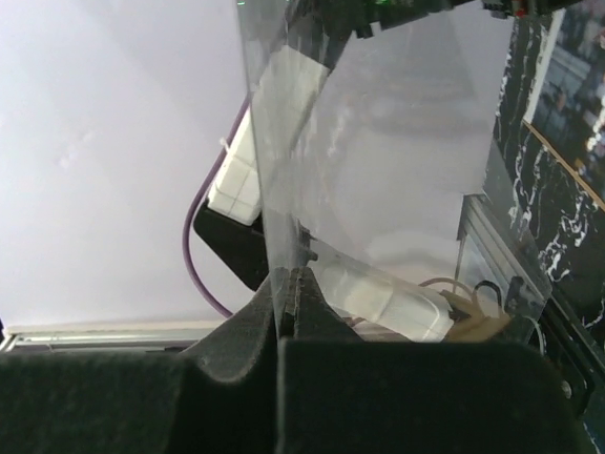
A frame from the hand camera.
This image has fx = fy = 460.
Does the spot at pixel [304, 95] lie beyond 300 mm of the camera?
Yes.

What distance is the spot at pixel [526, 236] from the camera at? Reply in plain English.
The estimated depth of the spot at pixel [526, 236] from the camera is 61.2 cm.

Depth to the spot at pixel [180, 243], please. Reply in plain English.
The depth of the spot at pixel [180, 243] is 87.3 cm.

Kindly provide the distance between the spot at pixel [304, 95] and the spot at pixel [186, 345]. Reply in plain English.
The real-world distance between the spot at pixel [304, 95] and the spot at pixel [186, 345] is approximately 66.5 cm.

